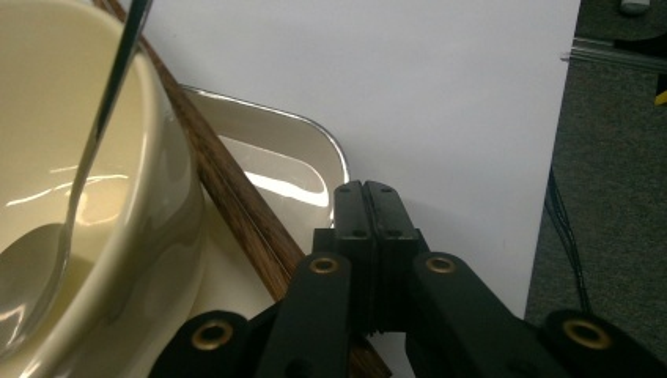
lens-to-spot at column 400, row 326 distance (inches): 3.1
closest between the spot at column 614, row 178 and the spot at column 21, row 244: spot at column 21, row 244
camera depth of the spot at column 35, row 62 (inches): 3.9
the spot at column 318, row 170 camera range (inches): 5.2
